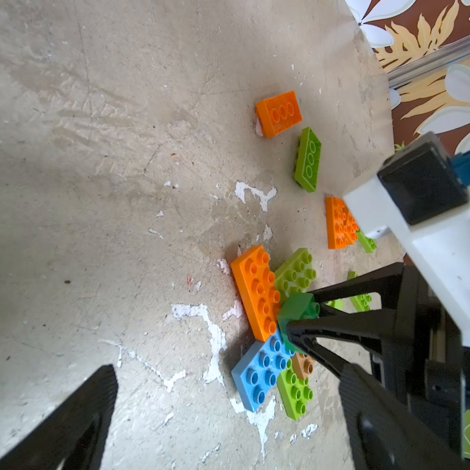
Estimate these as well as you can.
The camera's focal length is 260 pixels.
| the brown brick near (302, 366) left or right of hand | right |
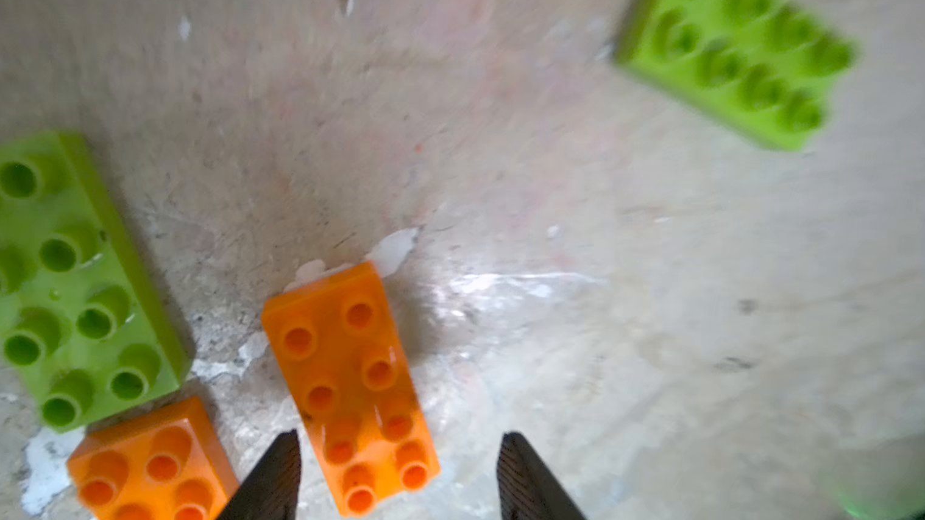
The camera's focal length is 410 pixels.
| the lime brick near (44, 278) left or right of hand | left |
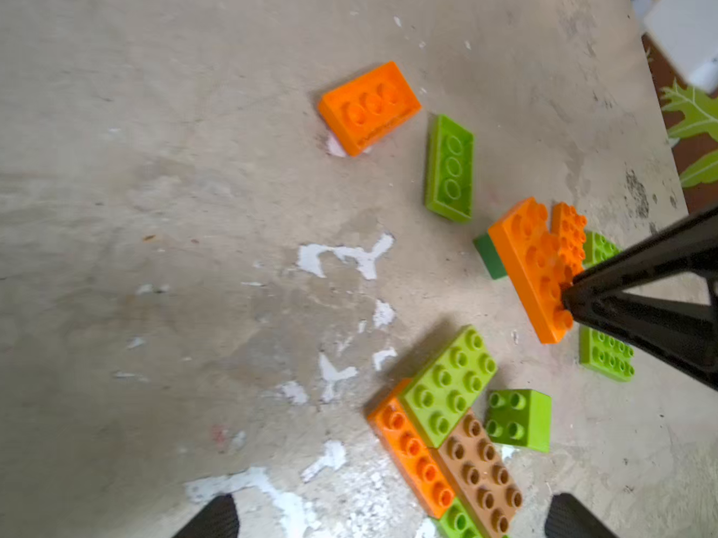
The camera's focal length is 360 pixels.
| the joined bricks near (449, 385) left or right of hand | right |
